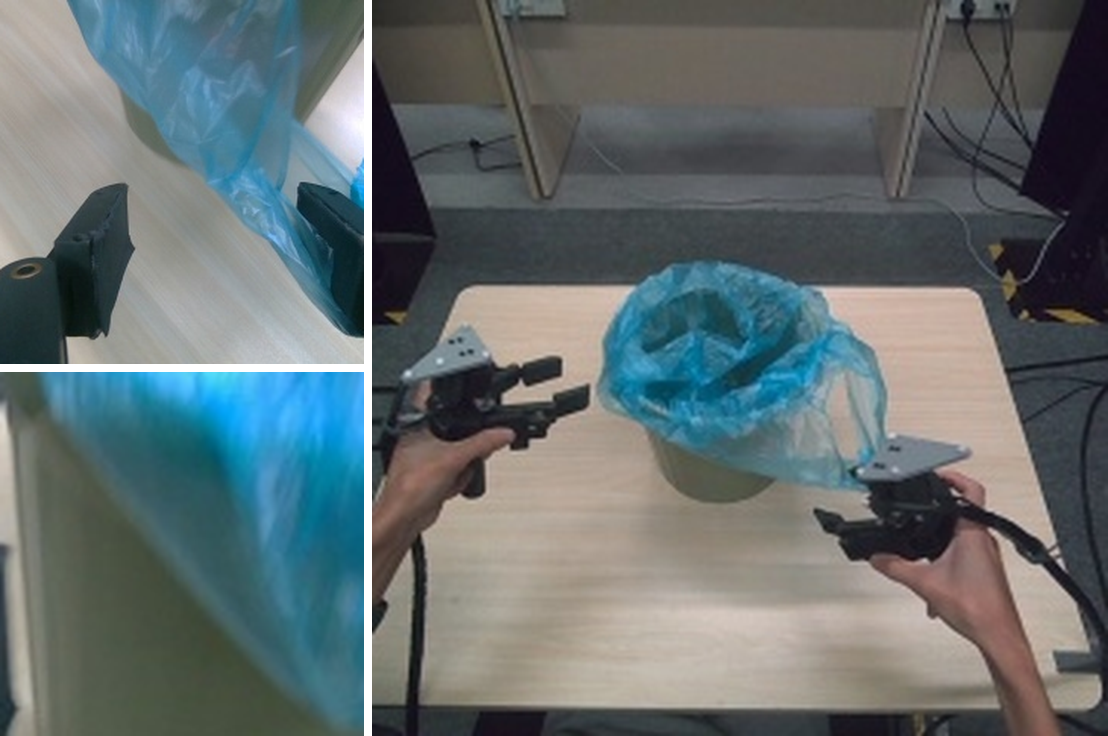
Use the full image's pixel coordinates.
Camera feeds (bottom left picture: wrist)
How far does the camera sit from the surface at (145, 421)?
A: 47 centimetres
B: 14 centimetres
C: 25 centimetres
B
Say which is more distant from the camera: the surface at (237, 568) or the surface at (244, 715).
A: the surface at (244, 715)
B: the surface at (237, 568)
A
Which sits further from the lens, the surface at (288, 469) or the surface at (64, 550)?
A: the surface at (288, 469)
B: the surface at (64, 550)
B
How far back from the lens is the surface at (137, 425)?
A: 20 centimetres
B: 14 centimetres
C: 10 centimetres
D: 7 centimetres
B
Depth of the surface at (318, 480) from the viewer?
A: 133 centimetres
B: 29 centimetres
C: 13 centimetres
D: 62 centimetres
C
